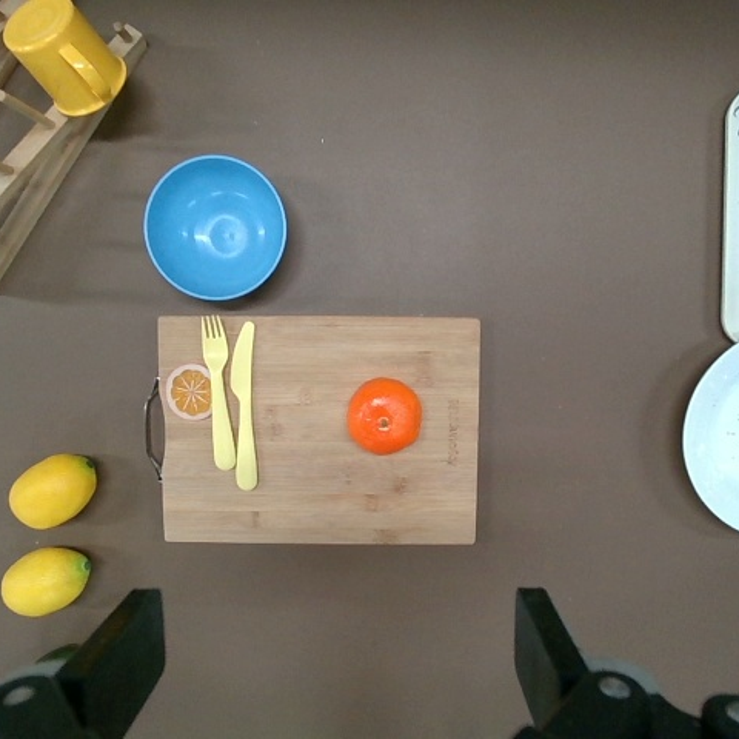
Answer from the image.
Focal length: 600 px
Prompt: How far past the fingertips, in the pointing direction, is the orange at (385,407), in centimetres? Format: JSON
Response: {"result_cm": 39}

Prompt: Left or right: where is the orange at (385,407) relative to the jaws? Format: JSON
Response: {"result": "right"}

